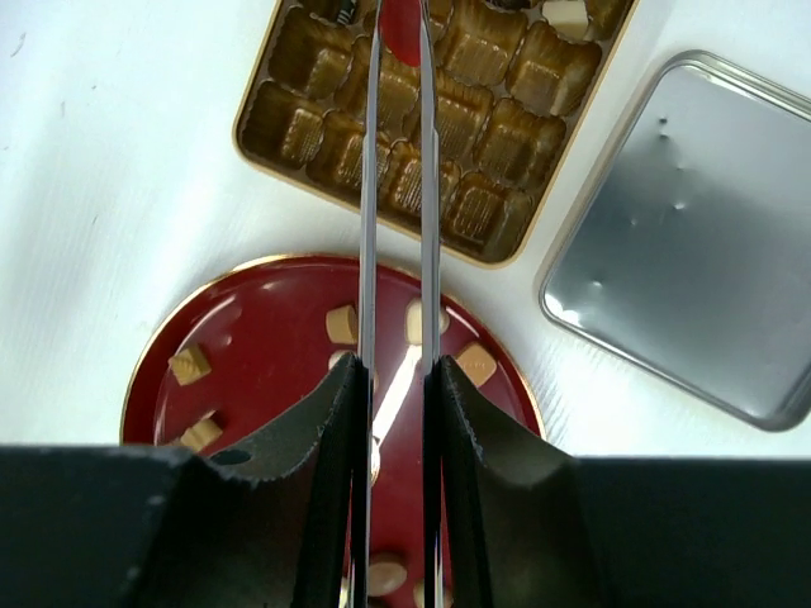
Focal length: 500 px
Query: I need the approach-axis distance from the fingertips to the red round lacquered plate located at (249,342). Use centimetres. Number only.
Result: 12.3
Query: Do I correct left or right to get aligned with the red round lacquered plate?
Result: left
